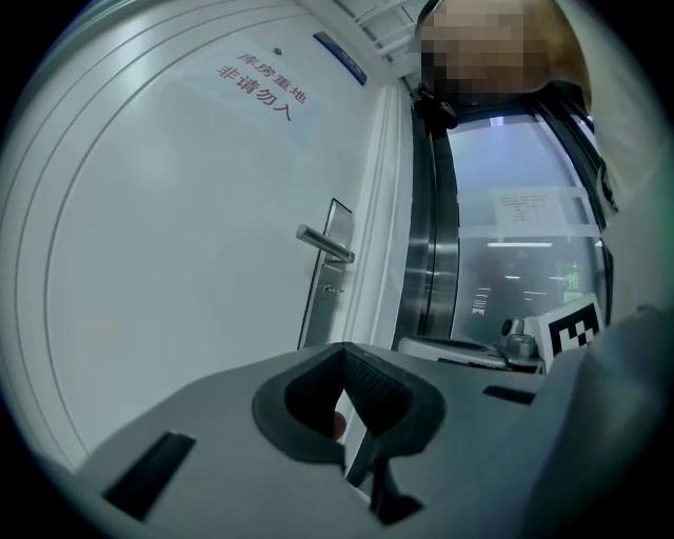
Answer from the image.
> What's the depth of pixel 259,345 in this frame?
roughly 9.5 inches
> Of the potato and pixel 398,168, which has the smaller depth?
I don't see any potato in this image.
> In this image, which is closer: the handle or pixel 396,218?
the handle
> Tell me the distance between pixel 245,133 and pixel 317,186.
roughly 6.7 inches
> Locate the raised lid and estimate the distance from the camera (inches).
I don't see the raised lid anywhere in the frame.
